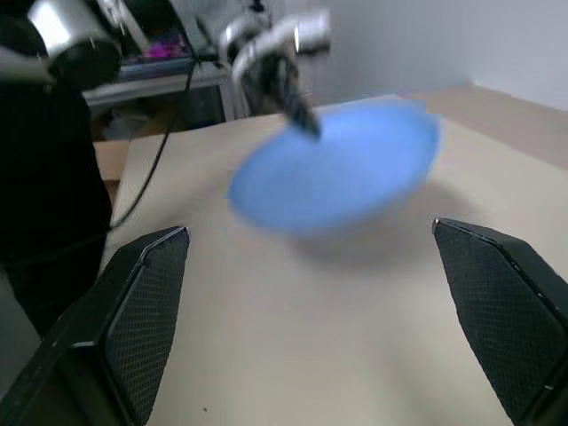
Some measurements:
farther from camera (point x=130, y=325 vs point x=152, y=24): Point x=152, y=24.
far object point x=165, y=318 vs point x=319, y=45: Point x=319, y=45.
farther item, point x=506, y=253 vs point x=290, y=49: Point x=290, y=49.
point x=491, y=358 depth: 0.074m.
